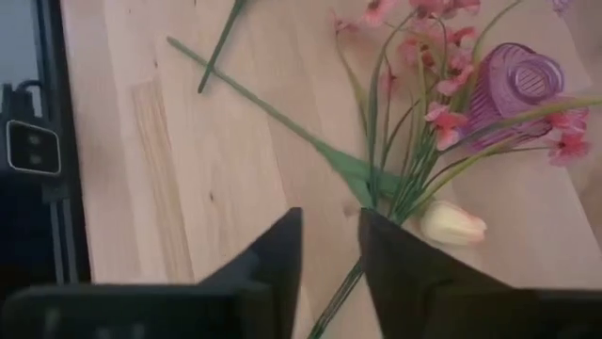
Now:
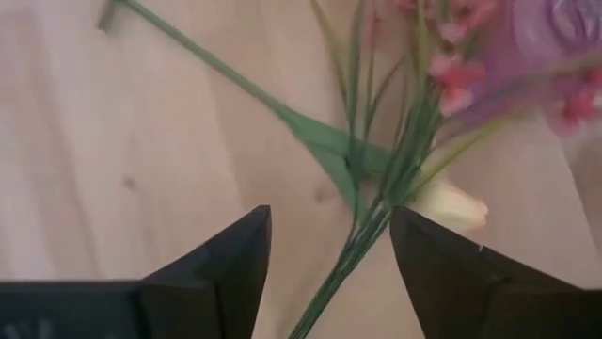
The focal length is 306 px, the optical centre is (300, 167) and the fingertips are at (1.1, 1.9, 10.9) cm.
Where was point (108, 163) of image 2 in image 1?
[198, 183]
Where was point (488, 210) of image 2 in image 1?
[487, 226]
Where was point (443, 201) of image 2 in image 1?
[445, 217]
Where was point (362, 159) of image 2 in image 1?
[379, 182]
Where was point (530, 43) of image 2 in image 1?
[502, 98]
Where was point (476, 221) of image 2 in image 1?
[475, 235]
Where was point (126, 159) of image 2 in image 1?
[210, 180]
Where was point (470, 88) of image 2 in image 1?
[458, 129]
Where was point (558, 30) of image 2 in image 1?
[520, 90]
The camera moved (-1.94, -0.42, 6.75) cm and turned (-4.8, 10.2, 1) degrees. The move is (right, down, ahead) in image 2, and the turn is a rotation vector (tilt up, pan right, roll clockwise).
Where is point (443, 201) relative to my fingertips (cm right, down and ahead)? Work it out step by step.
Same point in image 1: (445, 217)
Lens distortion: small
Without the rotation = (445, 217) rotated by (4.8, -10.2, -1) degrees = (382, 187)
Parallax in x = 382 - 443 = -61 px
Pixels from centre = 382 - 300 = 82 px
Depth = (focal length * move right - pixels from centre * move ahead) / parallax = (306 * (-1.94) - 82 * 6.75) / (-61) = (-593.64 - 553.5) / (-61) = -1147.14 / (-61) = 18.8 cm
Right of the camera = (x - centre x) * depth / focal length = (443 - 300) * 18.8 / 306 = 8.8 cm
Down from the camera = (y - centre y) * depth / focal length = (201 - 167) * 18.8 / 306 = 2.1 cm
Offset = (right, down, depth) - fingertips = (8.8, 2.1, 18.8) - (1.1, 1.9, 10.9) = (7.7, 0.2, 7.9) cm
Is that point where the fingertips would close? no
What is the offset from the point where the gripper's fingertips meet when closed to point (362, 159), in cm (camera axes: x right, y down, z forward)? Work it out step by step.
Same point in image 1: (379, 182)
Lens distortion: small
Without the rotation = (379, 182) rotated by (4.8, -10.2, -1) degrees = (323, 155)
Parallax in x = 323 - 362 = -39 px
Pixels from centre = 323 - 300 = 23 px
Depth = (focal length * move right - pixels from centre * move ahead) / parallax = (306 * (-1.94) - 23 * 6.75) / (-39) = (-593.64 - 155.25) / (-39) = -748.89 / (-39) = 19.2 cm
Right of the camera = (x - centre x) * depth / focal length = (362 - 300) * 19.2 / 306 = 3.9 cm
Down from the camera = (y - centre y) * depth / focal length = (159 - 167) * 19.2 / 306 = -0.5 cm
Offset = (right, down, depth) - fingertips = (3.9, -0.5, 19.2) - (1.1, 1.9, 10.9) = (2.8, -2.4, 8.3) cm
Is that point where the fingertips would close? no
